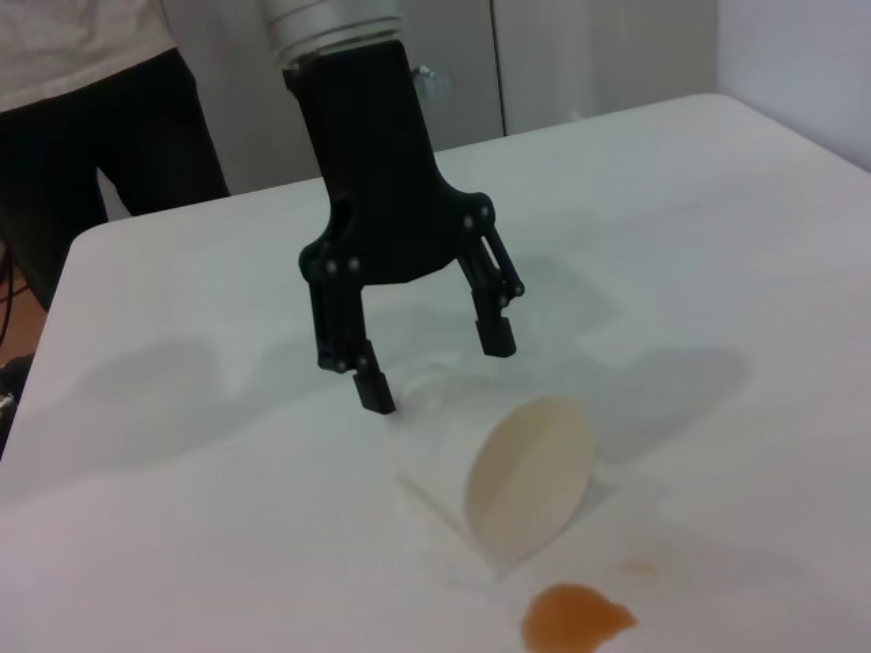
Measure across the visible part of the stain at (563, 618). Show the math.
Real size ≈ 4.5 cm
Edges: (524, 618), (634, 618)
Apparent size = 634 - 524 = 110 px
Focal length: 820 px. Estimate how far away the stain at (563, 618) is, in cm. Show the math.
Distance from the camera = focal length × real size / apparent size = 820 × 4.5 / 110 = 33.5 cm
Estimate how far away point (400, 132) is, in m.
0.339
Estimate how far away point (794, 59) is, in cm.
71.5
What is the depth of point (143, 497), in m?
0.433
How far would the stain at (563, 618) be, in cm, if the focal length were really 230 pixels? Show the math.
Distance from the camera = focal length × real size / apparent size = 230 × 4.5 / 110 = 9.4 cm
